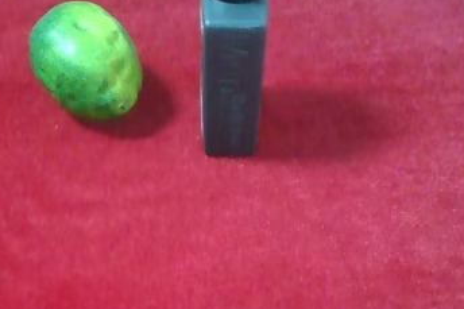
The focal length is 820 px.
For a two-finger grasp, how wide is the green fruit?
Around 8.0 cm
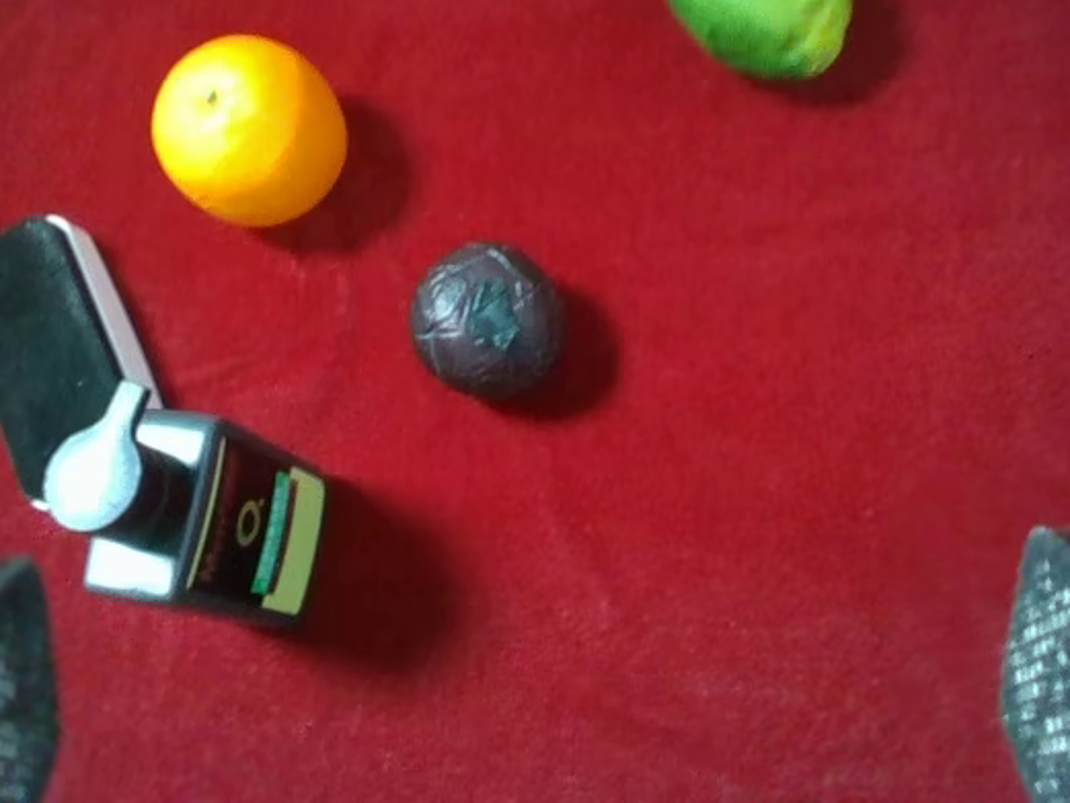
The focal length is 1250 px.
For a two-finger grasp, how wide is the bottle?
Around 6.0 cm
